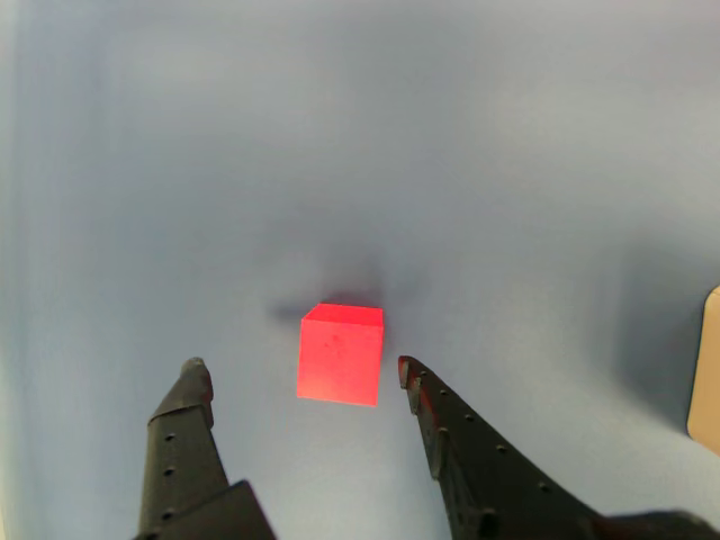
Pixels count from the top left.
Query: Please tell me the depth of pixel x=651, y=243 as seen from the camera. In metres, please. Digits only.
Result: 0.163
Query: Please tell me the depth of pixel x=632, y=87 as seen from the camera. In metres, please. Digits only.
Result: 0.156
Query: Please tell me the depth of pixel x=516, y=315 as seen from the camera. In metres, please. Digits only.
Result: 0.166
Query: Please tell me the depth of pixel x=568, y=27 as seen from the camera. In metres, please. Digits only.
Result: 0.153
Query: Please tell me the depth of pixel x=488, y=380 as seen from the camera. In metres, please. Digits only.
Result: 0.169
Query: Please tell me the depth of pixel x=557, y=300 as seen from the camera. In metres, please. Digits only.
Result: 0.166
